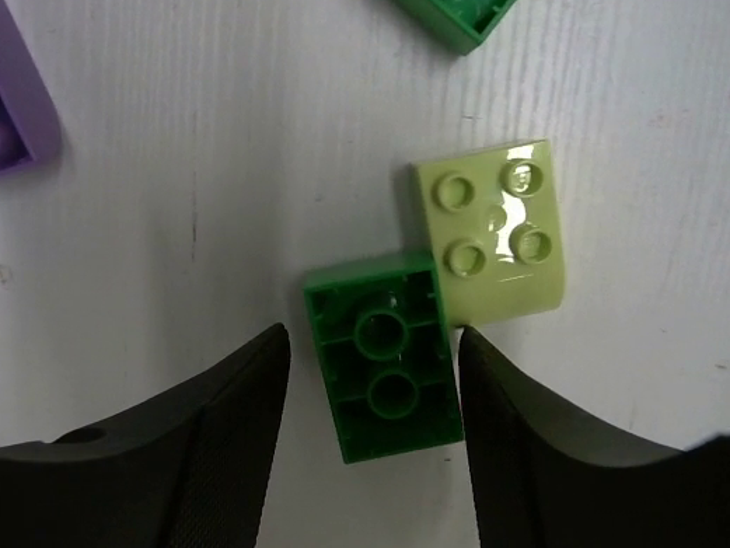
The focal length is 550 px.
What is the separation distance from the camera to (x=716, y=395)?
16.1 centimetres

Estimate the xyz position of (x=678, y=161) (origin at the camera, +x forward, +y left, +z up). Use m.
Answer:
(0.145, -0.086, 0.031)

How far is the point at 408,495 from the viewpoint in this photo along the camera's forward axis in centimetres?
16.7

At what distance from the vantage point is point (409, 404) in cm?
13.1

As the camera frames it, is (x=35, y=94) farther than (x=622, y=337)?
No

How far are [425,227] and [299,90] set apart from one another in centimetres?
4.7

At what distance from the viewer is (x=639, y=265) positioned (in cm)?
15.1

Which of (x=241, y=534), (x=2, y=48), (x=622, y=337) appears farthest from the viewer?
(x=622, y=337)

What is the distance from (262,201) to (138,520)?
94 mm

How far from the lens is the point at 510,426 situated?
83 mm

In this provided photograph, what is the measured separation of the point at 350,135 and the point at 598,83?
0.066m

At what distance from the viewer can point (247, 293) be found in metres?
0.152

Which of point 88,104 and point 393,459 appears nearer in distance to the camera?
point 88,104

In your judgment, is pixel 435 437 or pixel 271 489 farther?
pixel 271 489

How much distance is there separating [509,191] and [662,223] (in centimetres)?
5.4

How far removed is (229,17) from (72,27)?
38 mm

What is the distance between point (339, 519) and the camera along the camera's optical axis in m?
0.168

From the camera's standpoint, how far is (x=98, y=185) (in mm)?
144

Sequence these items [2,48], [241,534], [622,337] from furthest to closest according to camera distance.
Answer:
[622,337], [2,48], [241,534]

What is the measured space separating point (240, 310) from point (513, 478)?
9.7 cm

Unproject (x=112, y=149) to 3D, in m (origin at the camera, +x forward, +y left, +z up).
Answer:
(0.142, 0.064, 0.032)

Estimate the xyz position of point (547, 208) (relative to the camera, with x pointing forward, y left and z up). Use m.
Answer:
(0.130, -0.044, 0.016)

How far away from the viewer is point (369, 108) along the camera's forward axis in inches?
5.54
